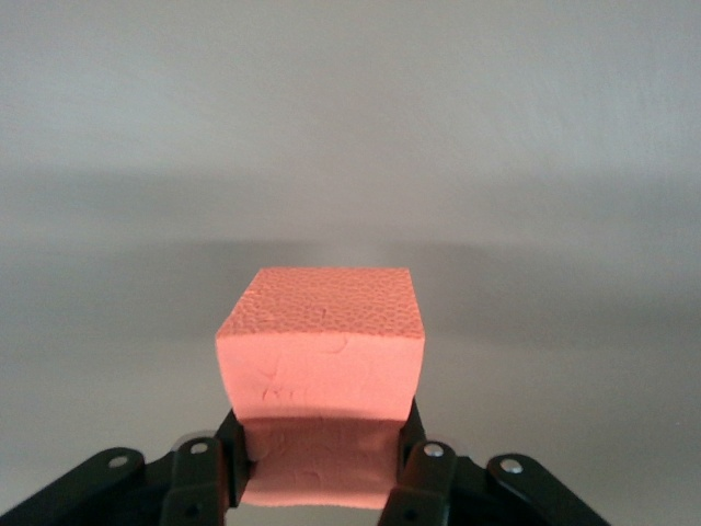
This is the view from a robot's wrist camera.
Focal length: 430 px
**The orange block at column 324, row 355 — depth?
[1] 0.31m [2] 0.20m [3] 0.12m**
3

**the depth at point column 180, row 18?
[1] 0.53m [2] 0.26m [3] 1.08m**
2

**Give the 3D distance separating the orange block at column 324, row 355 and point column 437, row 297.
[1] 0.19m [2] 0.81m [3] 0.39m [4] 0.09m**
1

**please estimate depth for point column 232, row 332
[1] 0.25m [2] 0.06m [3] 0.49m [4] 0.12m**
4

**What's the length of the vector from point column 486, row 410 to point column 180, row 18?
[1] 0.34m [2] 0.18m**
1

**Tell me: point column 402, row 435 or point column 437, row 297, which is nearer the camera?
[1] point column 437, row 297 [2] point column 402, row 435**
2

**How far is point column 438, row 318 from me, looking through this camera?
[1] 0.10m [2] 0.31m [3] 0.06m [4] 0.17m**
2

